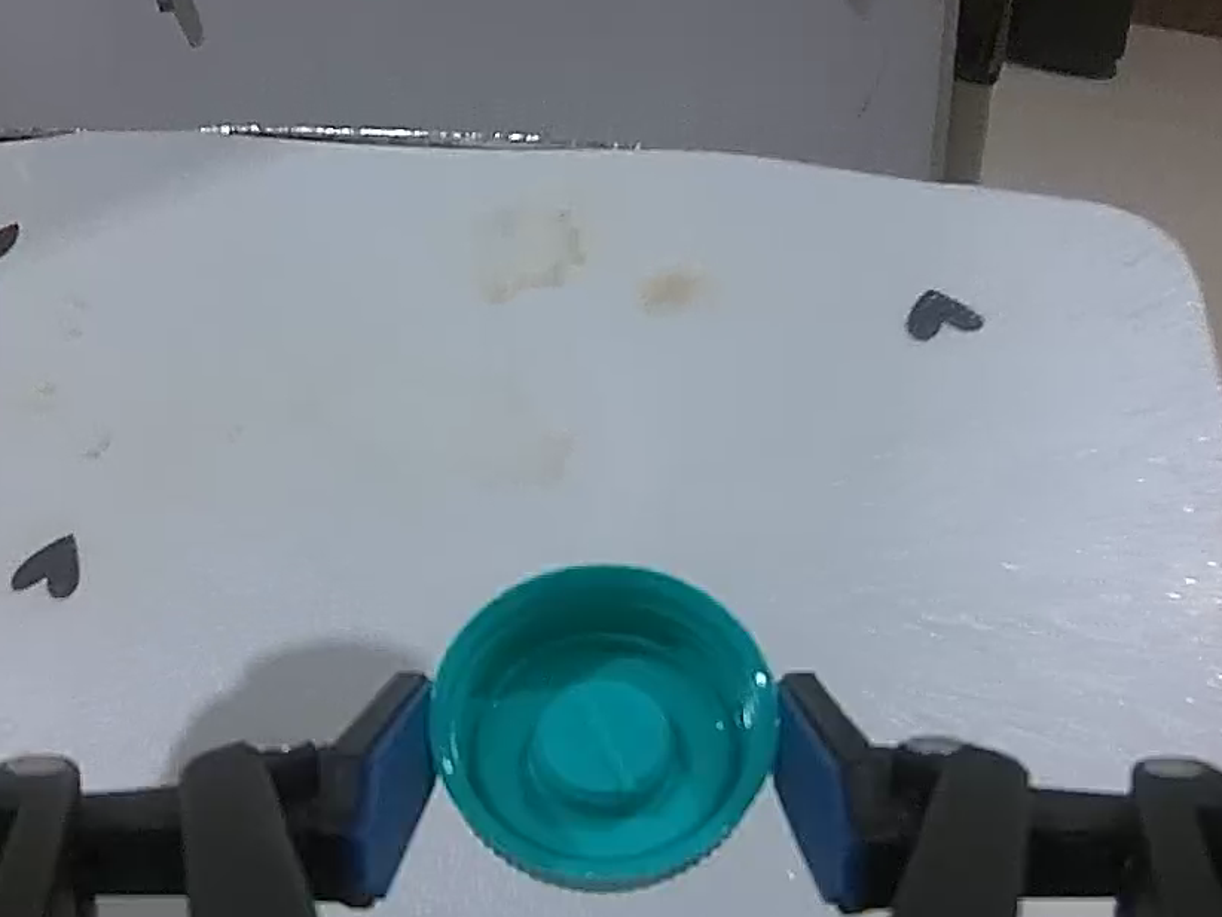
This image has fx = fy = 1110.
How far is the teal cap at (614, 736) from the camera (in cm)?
13.6
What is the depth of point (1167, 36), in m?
2.12
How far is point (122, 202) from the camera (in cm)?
47.1
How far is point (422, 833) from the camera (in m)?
0.26
